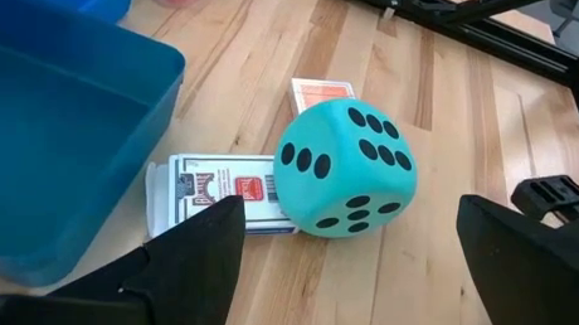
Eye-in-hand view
Taking the top-left corner as the origin, which would have the minimum y pixel coordinate, the orange-backed card seen at (311, 91) or the cyan dotted die seen at (345, 169)?
the orange-backed card

If the cyan dotted die seen at (345, 169) and the orange-backed card seen at (311, 91) swapped places, would the cyan dotted die seen at (345, 169) look bigger to the camera afterward?
no

